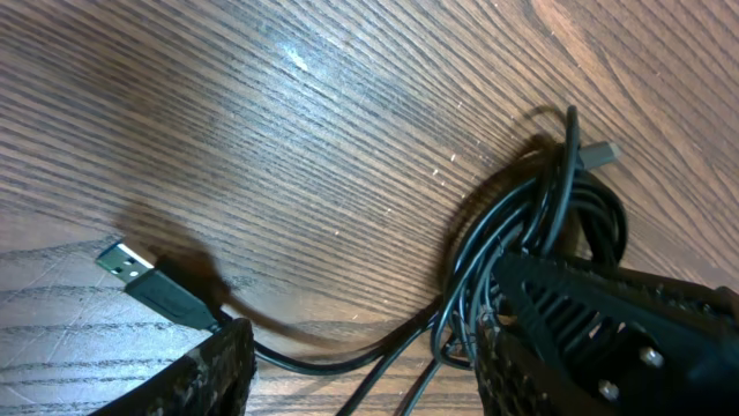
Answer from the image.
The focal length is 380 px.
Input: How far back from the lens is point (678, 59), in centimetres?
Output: 21.0 centimetres
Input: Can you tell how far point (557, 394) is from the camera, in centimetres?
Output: 6.1 centimetres
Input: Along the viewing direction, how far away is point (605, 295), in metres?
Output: 0.138 metres
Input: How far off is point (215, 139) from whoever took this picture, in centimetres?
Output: 12.9 centimetres
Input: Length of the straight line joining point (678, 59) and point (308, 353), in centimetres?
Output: 25.4 centimetres
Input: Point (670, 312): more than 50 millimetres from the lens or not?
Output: yes
